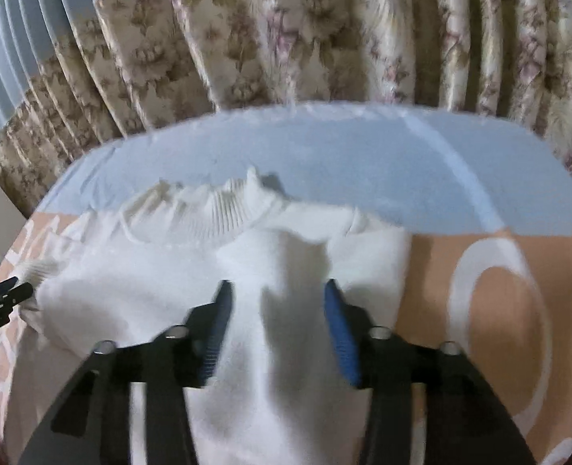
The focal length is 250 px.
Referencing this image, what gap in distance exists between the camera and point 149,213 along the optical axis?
241mm

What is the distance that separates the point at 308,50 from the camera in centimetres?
38.9

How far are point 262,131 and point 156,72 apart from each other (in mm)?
471

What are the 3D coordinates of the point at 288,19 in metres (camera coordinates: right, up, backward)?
(0.010, 0.390, -0.332)

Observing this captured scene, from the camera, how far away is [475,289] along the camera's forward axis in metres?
0.131

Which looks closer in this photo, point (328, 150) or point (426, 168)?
point (426, 168)

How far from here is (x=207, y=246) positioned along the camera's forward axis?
195 millimetres

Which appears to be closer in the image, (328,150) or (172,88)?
(328,150)

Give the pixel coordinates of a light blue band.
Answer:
(355, 156)

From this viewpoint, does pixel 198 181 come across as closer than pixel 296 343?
No

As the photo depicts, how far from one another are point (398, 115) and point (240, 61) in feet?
1.431

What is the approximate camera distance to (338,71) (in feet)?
1.558

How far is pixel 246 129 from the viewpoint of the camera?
1.078 ft

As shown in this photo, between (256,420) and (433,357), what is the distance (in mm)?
95

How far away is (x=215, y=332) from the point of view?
0.264 ft

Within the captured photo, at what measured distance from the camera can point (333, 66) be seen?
463 mm

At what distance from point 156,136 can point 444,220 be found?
46.8 cm

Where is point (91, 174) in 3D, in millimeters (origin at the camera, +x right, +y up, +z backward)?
(-391, 115, -376)
